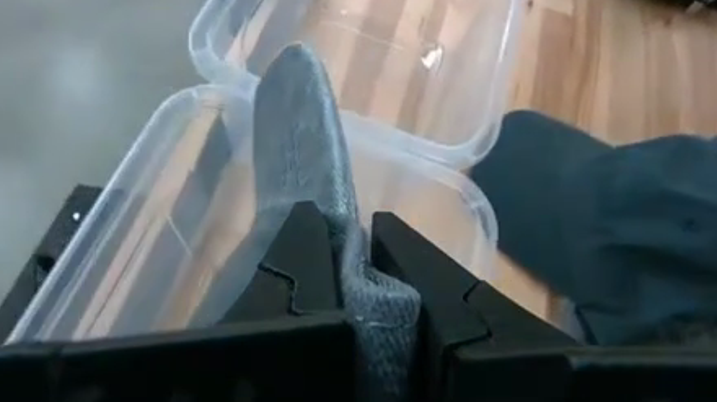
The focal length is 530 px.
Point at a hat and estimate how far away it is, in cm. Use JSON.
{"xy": [624, 225], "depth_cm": 38.1}
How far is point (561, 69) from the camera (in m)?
0.54
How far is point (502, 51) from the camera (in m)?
0.34
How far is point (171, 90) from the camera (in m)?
1.42
